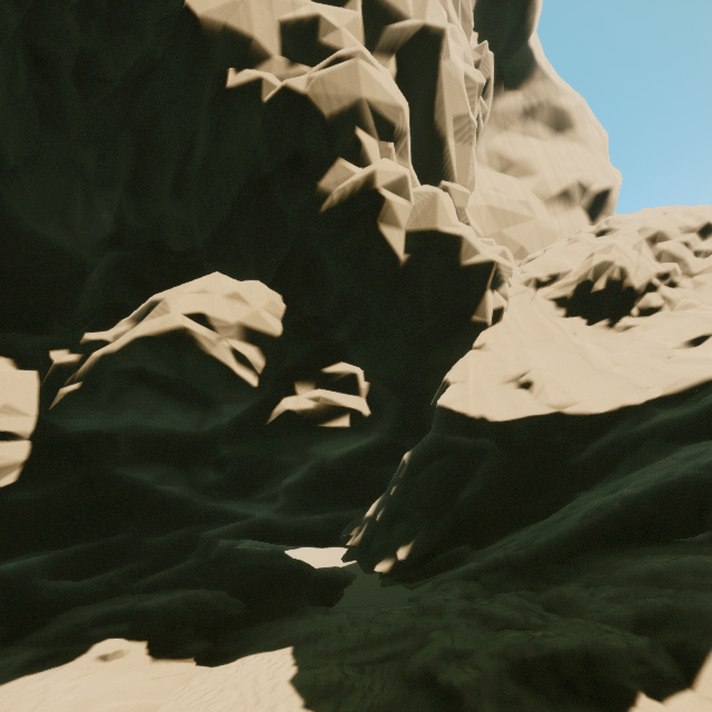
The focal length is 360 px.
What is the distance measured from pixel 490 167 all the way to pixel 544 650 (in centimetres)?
2322

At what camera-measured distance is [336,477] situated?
1341 cm

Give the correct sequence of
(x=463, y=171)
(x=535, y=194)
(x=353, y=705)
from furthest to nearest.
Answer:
1. (x=535, y=194)
2. (x=463, y=171)
3. (x=353, y=705)

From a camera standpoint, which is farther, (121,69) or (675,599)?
(121,69)

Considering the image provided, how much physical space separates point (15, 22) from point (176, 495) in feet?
58.9

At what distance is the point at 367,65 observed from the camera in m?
11.9

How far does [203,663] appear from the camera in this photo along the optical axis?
11406 mm

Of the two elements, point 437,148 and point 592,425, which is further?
point 437,148

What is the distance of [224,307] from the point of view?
9812 millimetres

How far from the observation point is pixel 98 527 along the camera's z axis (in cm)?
1196

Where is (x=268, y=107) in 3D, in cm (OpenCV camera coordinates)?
(-288, -820, 1174)

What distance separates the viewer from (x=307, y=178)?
1175 centimetres

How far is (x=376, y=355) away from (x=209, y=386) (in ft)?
19.2

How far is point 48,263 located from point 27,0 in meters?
8.86

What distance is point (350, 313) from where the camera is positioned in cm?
1254

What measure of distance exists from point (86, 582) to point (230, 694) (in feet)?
25.1

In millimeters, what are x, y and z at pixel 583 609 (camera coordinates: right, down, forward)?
(6466, 7193, 10117)

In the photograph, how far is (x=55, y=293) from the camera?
47.5 feet

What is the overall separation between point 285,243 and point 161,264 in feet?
14.0

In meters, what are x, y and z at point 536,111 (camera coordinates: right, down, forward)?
(11.90, -16.08, 23.44)

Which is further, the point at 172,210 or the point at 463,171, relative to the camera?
the point at 463,171

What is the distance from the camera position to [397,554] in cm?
822

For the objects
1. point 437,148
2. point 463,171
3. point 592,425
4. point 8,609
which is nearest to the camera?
point 592,425
